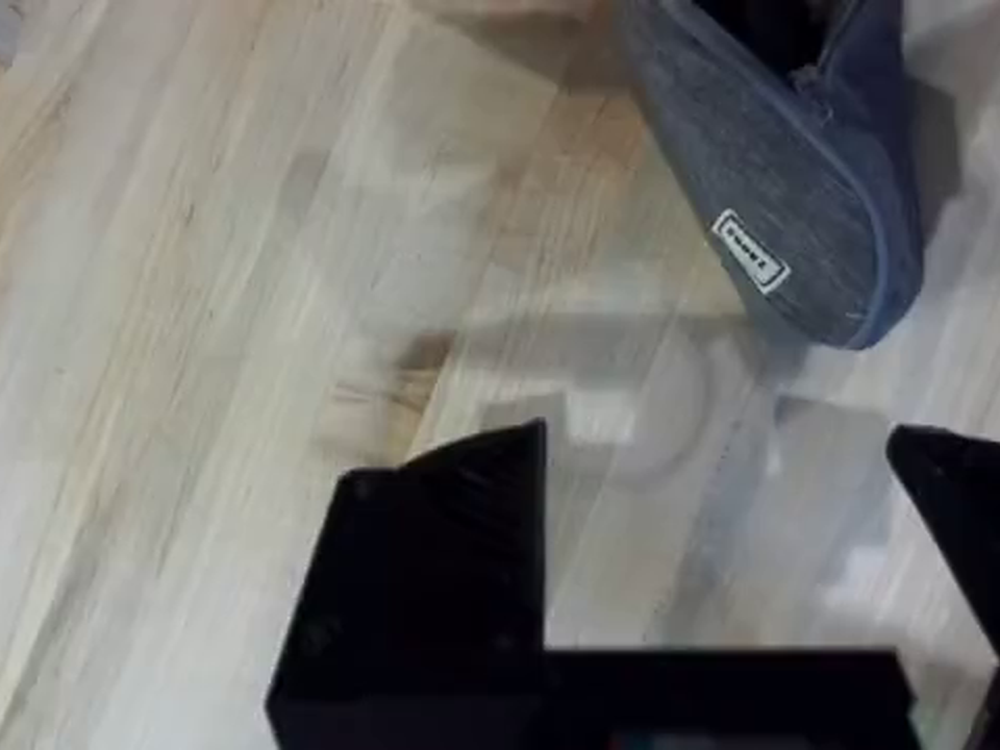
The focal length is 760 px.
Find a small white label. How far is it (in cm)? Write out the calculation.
Position in the image: (769, 271)
Edge pixels: (717, 220), (779, 284)
Span in pixels = sqrt((779 - 717)^2 + (284 - 220)^2) = 89 px
Real span ≈ 3.8 cm
Depth = focal length * real span / span in pixels = 760 * 3.8 / 89 = 32.4 cm
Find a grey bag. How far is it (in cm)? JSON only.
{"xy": [773, 94], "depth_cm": 27.2}
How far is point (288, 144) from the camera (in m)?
0.372
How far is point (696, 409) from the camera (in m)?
0.355
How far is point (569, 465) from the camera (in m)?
0.359
